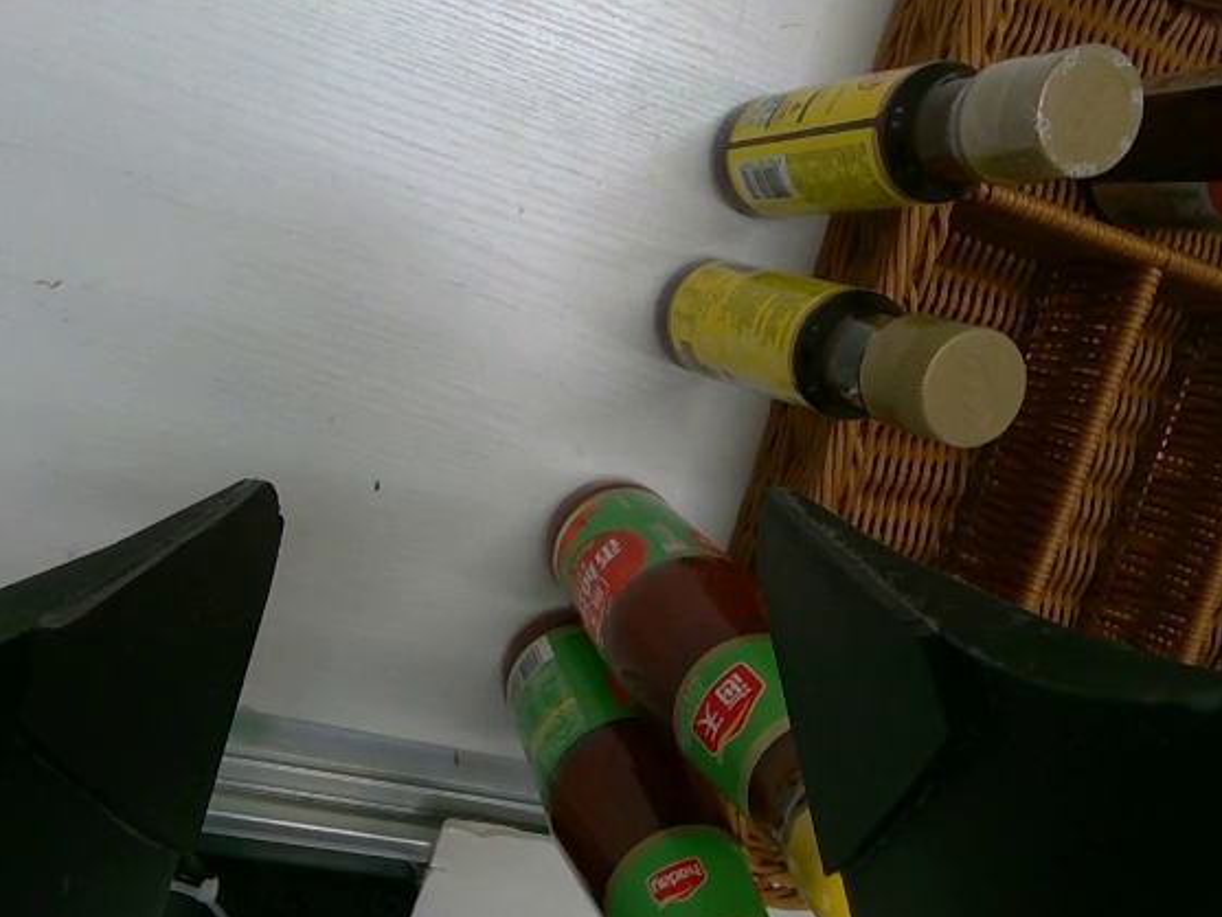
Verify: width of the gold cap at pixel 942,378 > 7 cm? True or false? False.
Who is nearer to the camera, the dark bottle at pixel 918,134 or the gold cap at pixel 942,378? The gold cap.
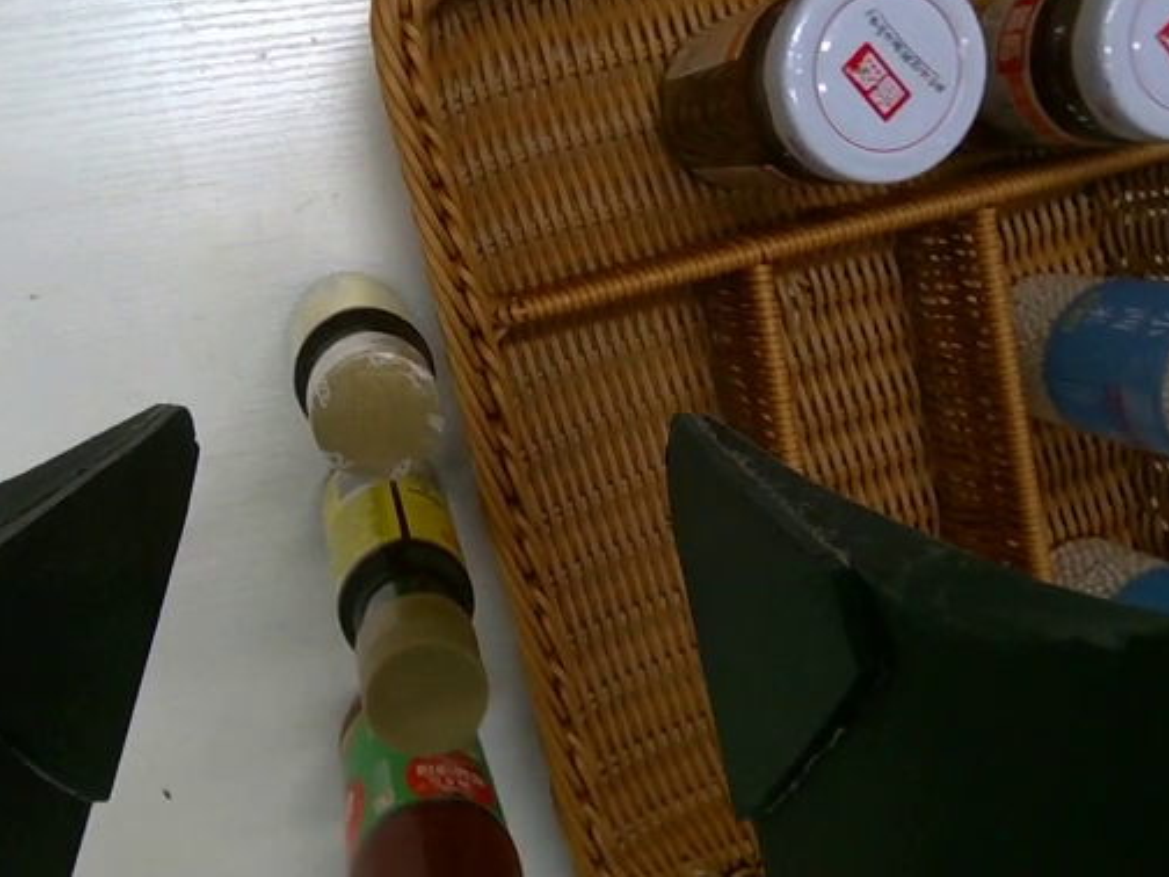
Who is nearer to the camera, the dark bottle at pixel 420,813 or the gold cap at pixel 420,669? The gold cap.
